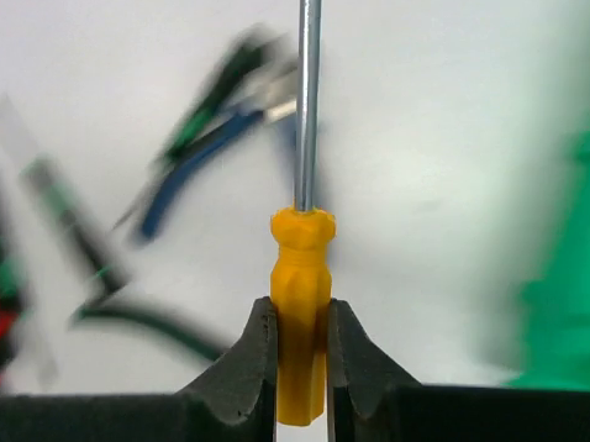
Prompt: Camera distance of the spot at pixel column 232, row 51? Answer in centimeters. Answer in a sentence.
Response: The z-distance from the camera to the spot at pixel column 232, row 51 is 30.3 centimeters.

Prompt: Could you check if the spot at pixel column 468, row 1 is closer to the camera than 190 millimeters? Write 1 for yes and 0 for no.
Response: 0

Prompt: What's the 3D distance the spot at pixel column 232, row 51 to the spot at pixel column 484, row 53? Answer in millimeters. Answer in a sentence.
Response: From the spot at pixel column 232, row 51 to the spot at pixel column 484, row 53 it is 152 millimeters.

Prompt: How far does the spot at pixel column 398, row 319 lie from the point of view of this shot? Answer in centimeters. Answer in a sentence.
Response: In this image, the depth of the spot at pixel column 398, row 319 is roughly 29.5 centimeters.

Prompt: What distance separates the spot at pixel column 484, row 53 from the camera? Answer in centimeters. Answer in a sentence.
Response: Seen from the camera, the spot at pixel column 484, row 53 lies at a depth of 28.9 centimeters.

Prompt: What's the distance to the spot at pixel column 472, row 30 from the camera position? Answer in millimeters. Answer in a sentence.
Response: The distance between the lens and the spot at pixel column 472, row 30 is 289 millimeters.

